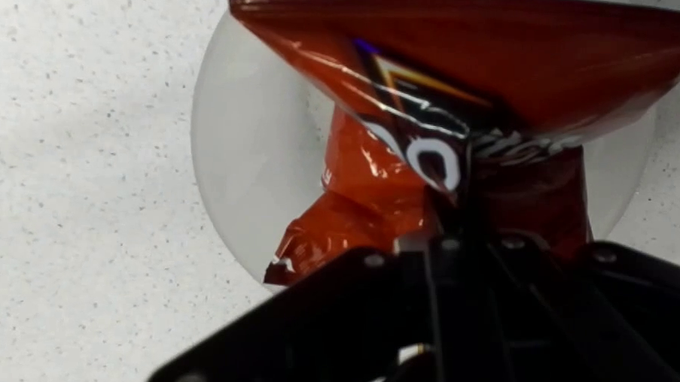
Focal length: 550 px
viewer distance to the surface at (275, 102): 261 millimeters
distance between the surface at (275, 102) and the surface at (338, 239): 121 millimeters
depth to the surface at (67, 18): 284 millimeters
measured depth of the surface at (371, 186): 162 millimeters
the surface at (397, 210) minus the surface at (540, 43) depth: 42 millimeters
